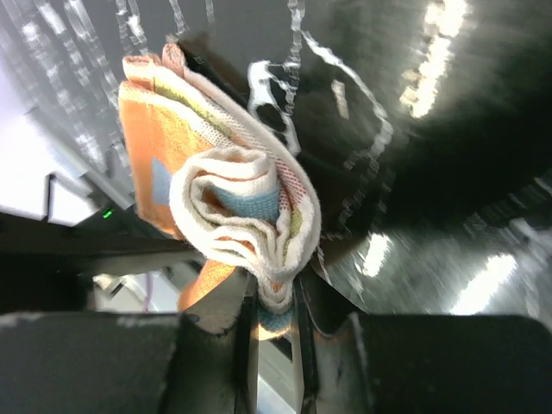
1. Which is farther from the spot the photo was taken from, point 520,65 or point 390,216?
point 390,216
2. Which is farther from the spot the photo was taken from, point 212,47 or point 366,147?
point 212,47
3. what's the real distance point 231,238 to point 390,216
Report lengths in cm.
5.5
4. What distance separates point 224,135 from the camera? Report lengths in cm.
13.1
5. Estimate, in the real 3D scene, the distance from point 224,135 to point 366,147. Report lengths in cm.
5.5
